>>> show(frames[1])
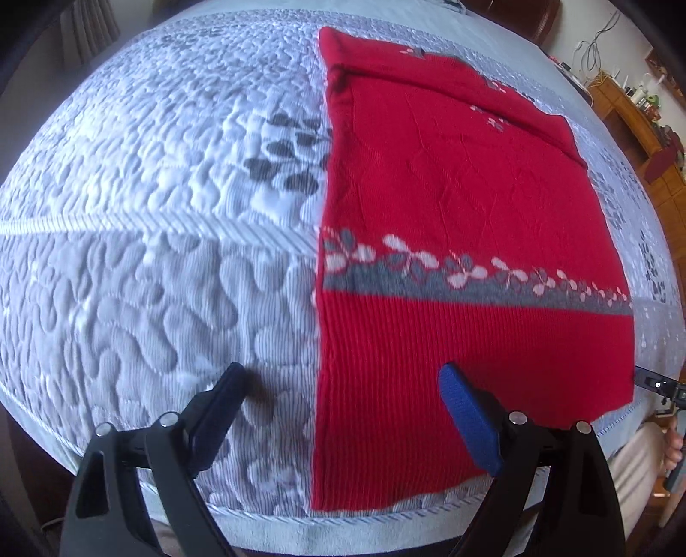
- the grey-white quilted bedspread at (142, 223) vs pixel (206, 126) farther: pixel (206, 126)
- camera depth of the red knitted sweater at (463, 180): 18 cm
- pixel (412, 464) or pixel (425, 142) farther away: pixel (425, 142)
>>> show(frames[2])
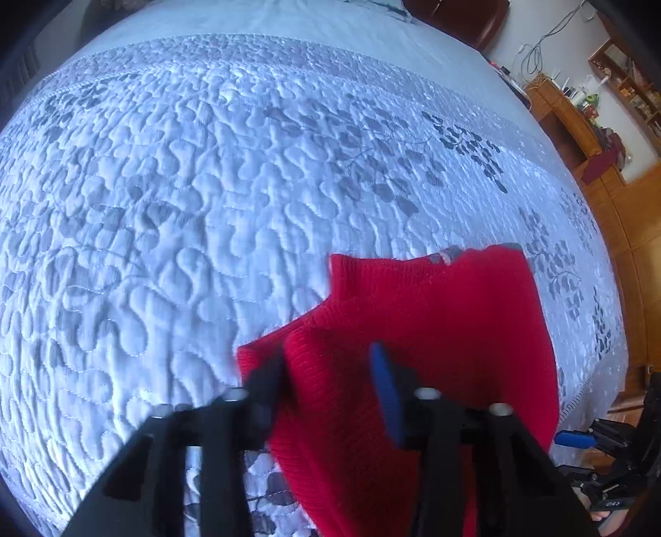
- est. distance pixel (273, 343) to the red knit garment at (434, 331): 9 cm
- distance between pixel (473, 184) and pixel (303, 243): 26 cm
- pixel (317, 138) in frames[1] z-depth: 17 cm
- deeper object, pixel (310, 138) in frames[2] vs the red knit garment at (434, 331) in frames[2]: pixel (310, 138) in frames[2]
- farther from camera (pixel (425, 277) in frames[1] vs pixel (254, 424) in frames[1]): pixel (425, 277) in frames[1]
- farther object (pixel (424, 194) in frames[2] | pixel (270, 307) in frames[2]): pixel (424, 194) in frames[2]
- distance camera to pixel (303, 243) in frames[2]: 17 cm
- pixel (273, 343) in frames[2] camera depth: 13 cm
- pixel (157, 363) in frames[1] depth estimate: 10 cm
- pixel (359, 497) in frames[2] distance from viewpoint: 8 cm
